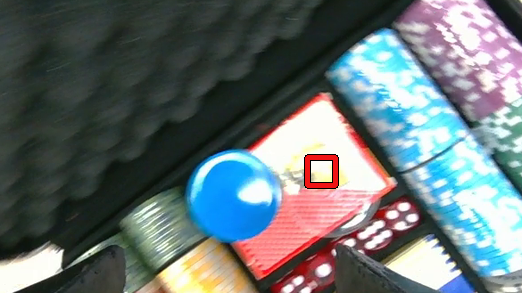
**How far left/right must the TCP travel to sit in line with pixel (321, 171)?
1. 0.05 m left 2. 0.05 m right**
2

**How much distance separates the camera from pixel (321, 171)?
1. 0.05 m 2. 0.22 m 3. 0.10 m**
2

